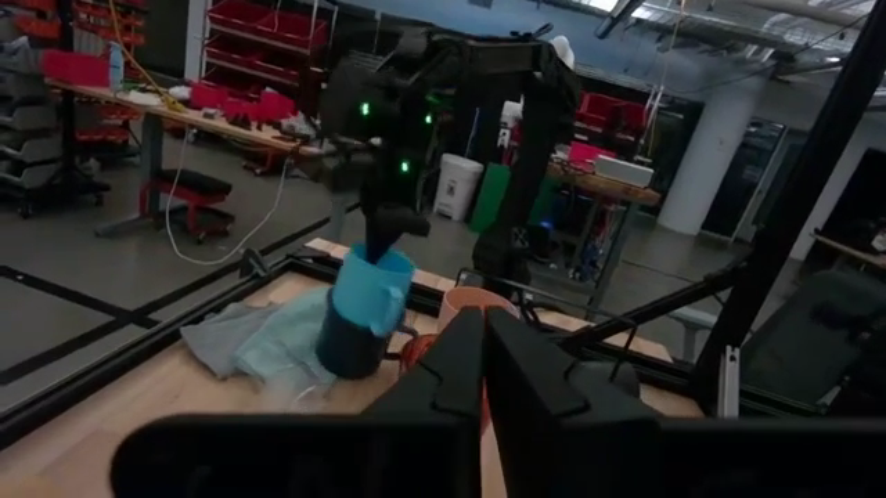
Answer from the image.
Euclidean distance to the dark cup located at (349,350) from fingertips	45 cm
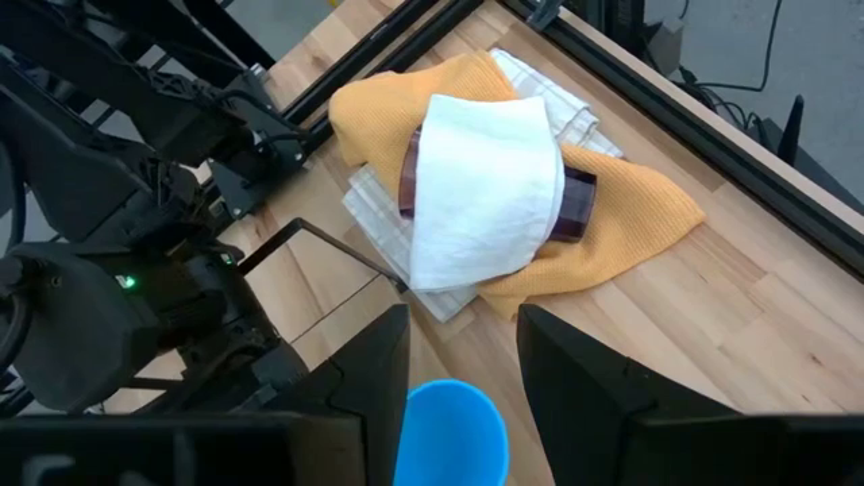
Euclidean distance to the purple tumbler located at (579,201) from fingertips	28 cm
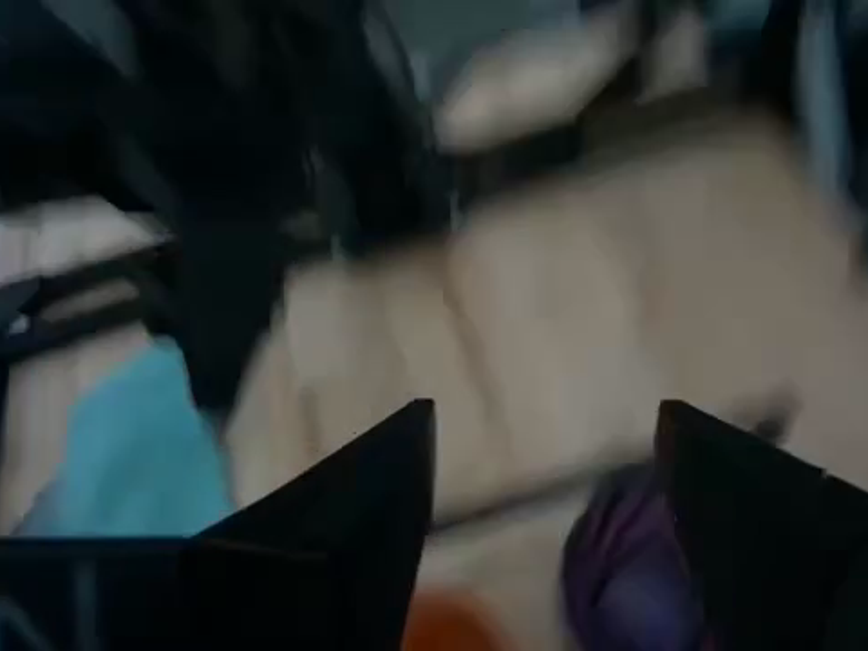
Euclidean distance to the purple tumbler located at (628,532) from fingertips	11 cm
